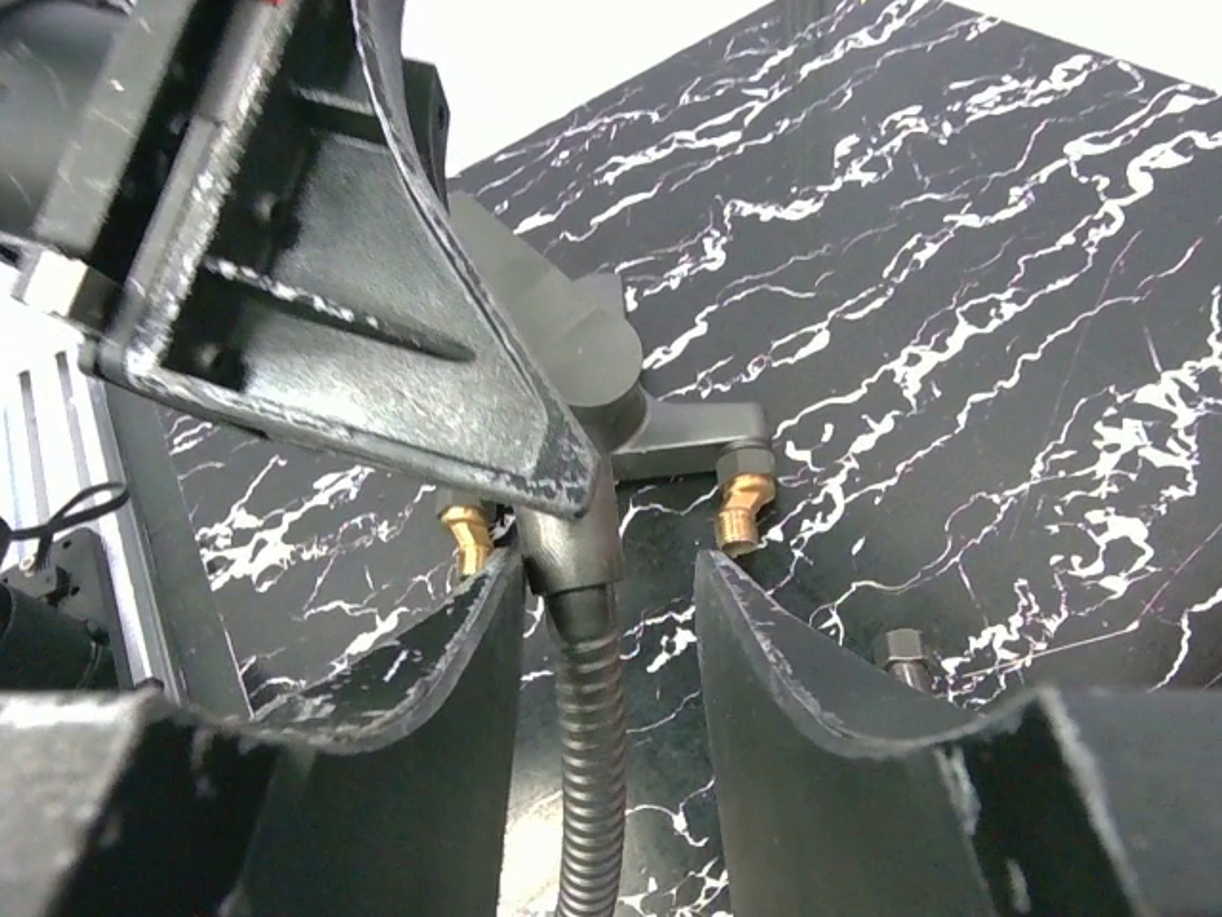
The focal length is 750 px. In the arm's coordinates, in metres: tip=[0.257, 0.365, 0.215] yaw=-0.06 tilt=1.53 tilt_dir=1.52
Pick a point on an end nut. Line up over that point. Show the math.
End nut: pixel (575, 545)
Going straight down, the gripper lands at: (609, 564)
Offset right in the picture ~ -0.005 m
Offset up in the picture ~ 0.000 m
Picture right, in the arm's axes = (cos(yaw), sin(yaw)) = (cos(-0.06), sin(-0.06)) = (0.998, -0.060)
Picture up, in the arm's axes = (-sin(yaw), cos(yaw)) = (0.060, 0.998)
Move = offset right * picture right + offset up * picture up = -0.005 * (0.998, -0.060) + 0.000 * (0.060, 0.998) = (-0.005, 0.000) m
Target = tip + move = (0.257, 0.365) + (-0.005, 0.000) = (0.252, 0.365) m
Distance to move = sqrt((-0.005)**2 + 0.000**2) = 0.005 m
Lined up already (within 0.02 m)? 0.005 < 0.02, so yes
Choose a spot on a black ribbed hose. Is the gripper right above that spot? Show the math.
Black ribbed hose: pixel (594, 767)
Going straight down, the gripper lands at: (609, 564)
Offset right in the picture ~ -0.008 m
Offset up in the picture ~ -0.033 m
Picture right, in the arm's axes = (cos(yaw), sin(yaw)) = (cos(-0.06), sin(-0.06)) = (0.998, -0.060)
Picture up, in the arm's axes = (-sin(yaw), cos(yaw)) = (0.060, 0.998)
Move = offset right * picture right + offset up * picture up = -0.008 * (0.998, -0.060) + (-0.033) * (0.060, 0.998) = (-0.010, -0.032) m
Target = tip + move = (0.257, 0.365) + (-0.010, -0.032) = (0.247, 0.333) m
Distance to move = sqrt((-0.010)**2 + (-0.032)**2) = 0.034 m
Lined up (within 0.02 m)? 0.034 >= 0.02, so no
